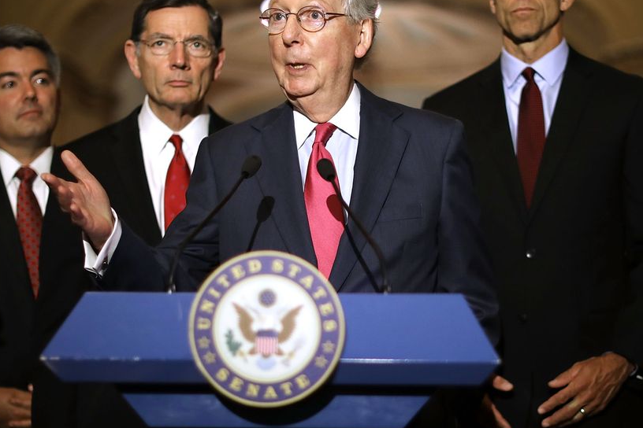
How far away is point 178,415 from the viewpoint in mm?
1568

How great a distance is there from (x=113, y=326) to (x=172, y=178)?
110 centimetres

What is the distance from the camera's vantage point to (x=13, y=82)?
2.94 meters

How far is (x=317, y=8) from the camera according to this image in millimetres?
2034

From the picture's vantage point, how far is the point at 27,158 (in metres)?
2.93

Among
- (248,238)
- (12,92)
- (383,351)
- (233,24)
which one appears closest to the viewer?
(383,351)

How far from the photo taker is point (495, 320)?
2.03 m

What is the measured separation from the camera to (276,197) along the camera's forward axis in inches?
77.6

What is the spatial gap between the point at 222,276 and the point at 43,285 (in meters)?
1.21

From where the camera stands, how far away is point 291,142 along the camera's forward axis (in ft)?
6.70

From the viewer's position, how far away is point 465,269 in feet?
6.54

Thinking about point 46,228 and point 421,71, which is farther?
point 421,71

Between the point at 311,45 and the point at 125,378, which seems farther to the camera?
the point at 311,45

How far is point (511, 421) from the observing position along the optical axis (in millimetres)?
2344

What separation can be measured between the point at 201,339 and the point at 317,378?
0.16 metres

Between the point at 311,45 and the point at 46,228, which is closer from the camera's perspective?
the point at 311,45

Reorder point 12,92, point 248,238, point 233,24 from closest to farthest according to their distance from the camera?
point 248,238 < point 12,92 < point 233,24

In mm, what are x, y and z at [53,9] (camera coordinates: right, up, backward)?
(-2580, 1972, -10832)

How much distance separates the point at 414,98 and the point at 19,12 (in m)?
6.98

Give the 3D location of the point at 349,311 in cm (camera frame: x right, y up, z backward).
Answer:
(4, -13, -150)

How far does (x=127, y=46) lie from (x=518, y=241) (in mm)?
1118

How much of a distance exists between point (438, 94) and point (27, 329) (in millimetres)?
1151

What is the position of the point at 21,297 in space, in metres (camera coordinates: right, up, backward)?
(-0.73, -0.20, -2.72)
